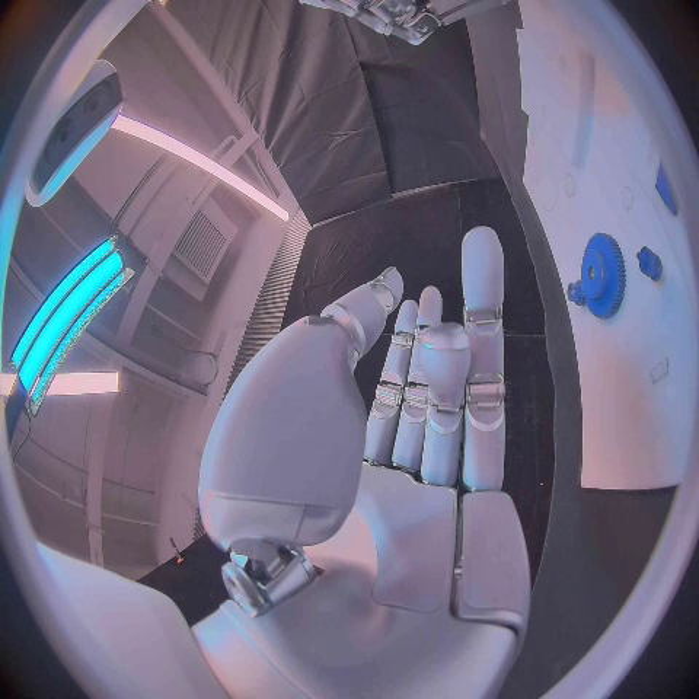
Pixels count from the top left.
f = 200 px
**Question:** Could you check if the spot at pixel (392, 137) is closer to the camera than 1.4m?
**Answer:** Yep.

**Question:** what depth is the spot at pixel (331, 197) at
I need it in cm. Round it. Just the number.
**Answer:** 115

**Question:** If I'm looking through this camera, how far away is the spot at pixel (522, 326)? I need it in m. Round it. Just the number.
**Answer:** 0.60

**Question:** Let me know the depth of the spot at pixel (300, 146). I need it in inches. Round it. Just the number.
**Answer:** 35

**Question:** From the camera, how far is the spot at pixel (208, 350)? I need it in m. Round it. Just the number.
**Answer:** 1.36

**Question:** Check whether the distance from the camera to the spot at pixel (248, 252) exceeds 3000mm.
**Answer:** Nope.

